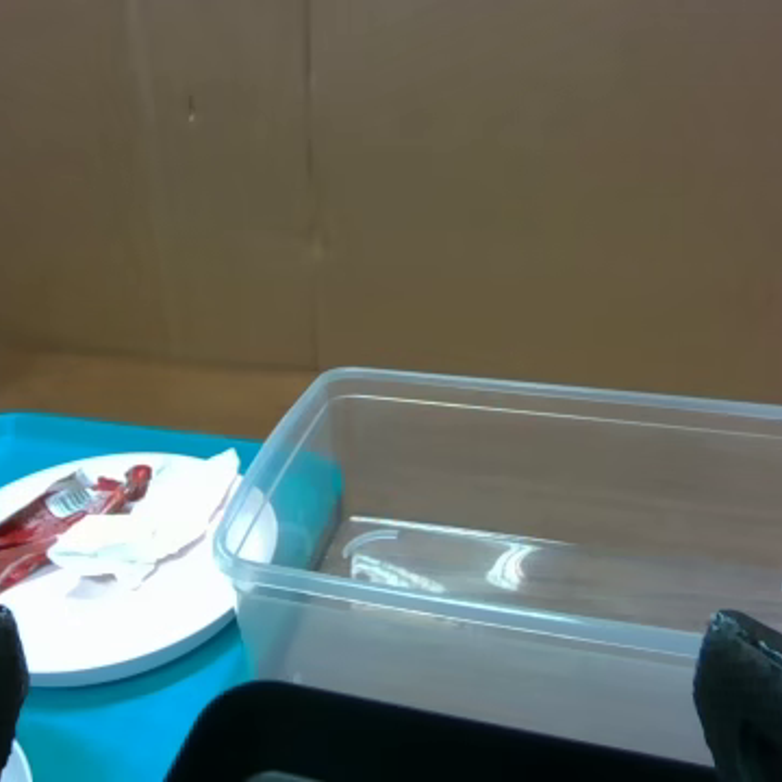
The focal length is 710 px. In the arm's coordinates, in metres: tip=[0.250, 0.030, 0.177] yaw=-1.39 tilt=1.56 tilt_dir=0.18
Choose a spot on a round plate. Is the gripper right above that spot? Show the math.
Round plate: at (105, 631)
Where the gripper would land: below the image
Gap right in the image: about -0.123 m
Gap up in the image: about 0.189 m
Image right, in the arm's axes = (cos(yaw), sin(yaw)) = (cos(-1.39), sin(-1.39)) = (0.180, -0.984)
Image up, in the arm's axes = (-sin(yaw), cos(yaw)) = (0.984, 0.180)
Move = gap right * image right + gap up * image up = -0.123 * (0.180, -0.984) + 0.189 * (0.984, 0.180) = (0.164, 0.155) m
Target = tip + move = (0.250, 0.030) + (0.164, 0.155) = (0.414, 0.185) m
Length of the move = sqrt(0.164^2 + 0.155^2) = 0.226 m
Lined up (within 0.02 m)? 0.226 >= 0.02, so no
